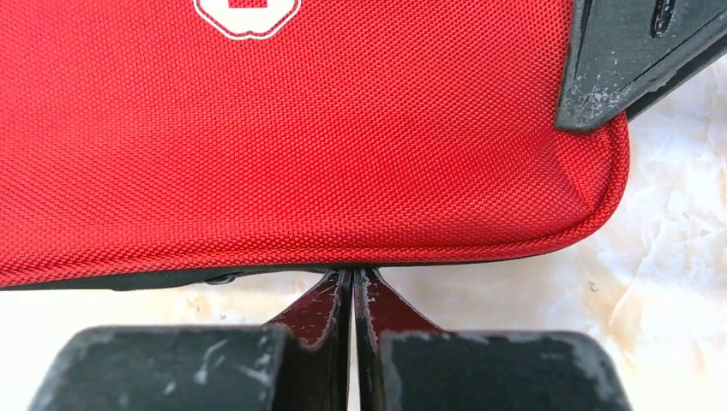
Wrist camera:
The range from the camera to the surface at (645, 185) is 227 millimetres.
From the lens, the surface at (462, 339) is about 34 millimetres away.
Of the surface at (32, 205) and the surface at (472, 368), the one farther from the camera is the surface at (32, 205).
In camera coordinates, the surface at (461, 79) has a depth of 129 millimetres.
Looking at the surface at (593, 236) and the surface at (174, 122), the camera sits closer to the surface at (174, 122).
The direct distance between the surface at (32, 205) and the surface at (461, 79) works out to 146 millimetres.
